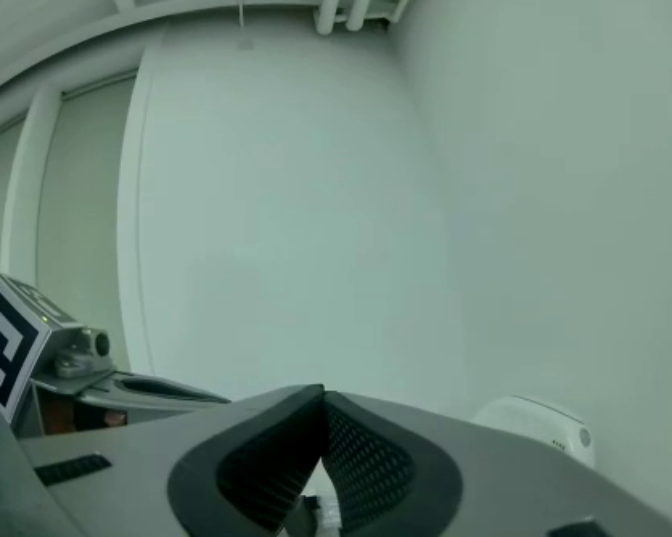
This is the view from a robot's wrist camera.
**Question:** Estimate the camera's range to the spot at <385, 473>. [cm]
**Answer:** 5.9 cm

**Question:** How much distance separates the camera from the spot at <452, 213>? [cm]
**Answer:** 107.4 cm

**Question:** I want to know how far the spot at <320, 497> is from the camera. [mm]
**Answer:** 777 mm

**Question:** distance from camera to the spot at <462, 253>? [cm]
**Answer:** 104.4 cm

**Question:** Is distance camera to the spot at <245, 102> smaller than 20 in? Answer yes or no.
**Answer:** No

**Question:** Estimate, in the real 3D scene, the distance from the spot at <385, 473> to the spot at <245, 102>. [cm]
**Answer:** 130.9 cm

